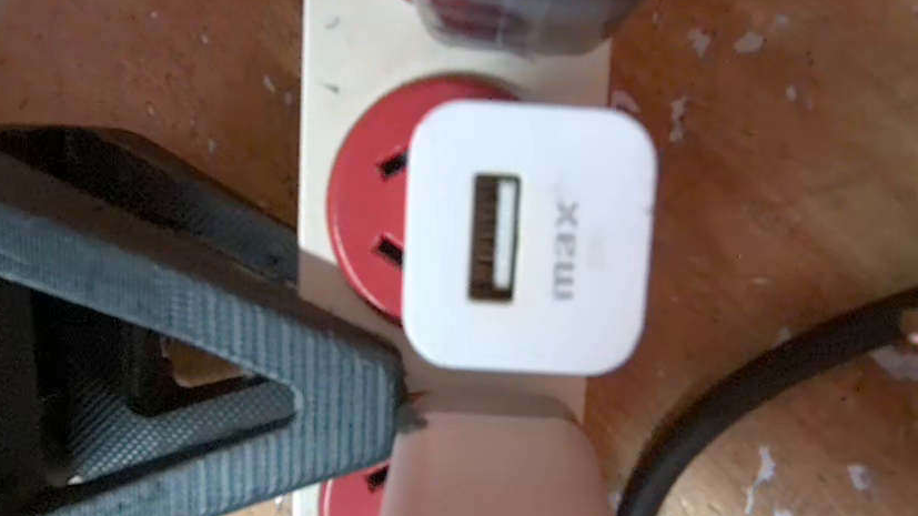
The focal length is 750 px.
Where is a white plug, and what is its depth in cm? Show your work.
Pixel: (527, 180)
Edges: (406, 232), (651, 243)
Span in pixels = √((651 - 406)² + (243 - 232)²) = 245 px
Physical span ≈ 2.7 cm
Depth = focal length · physical span / span in pixels = 750 · 2.7 / 245 = 8.3 cm
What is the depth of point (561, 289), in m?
0.08
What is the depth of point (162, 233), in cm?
11.1
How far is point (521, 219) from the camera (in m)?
0.08
